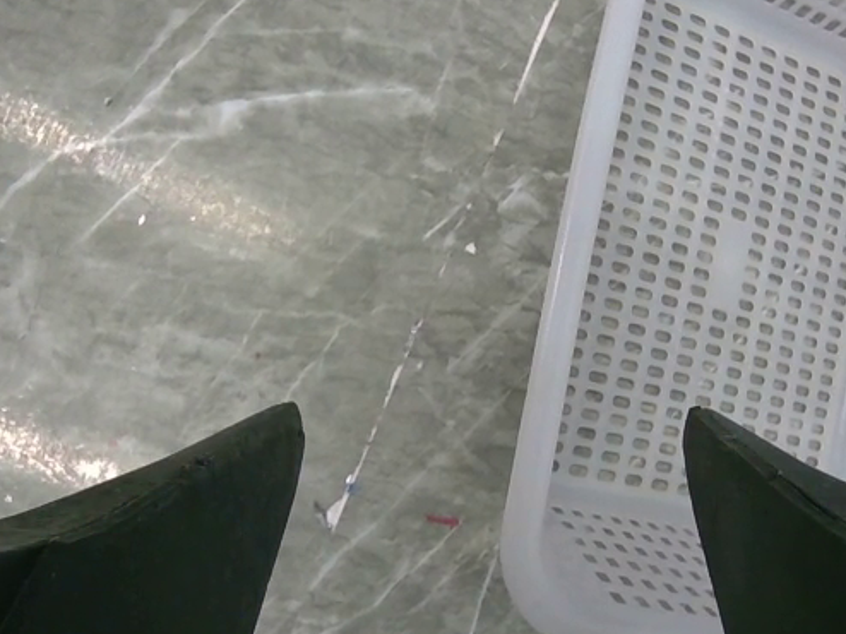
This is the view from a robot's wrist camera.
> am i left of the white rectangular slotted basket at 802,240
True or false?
True
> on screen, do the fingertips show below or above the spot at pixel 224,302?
In the photo, the fingertips are below the spot at pixel 224,302.
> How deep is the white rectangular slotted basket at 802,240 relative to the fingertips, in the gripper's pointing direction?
Around 21.0 centimetres forward.
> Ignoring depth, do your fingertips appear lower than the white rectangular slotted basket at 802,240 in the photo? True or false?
True.
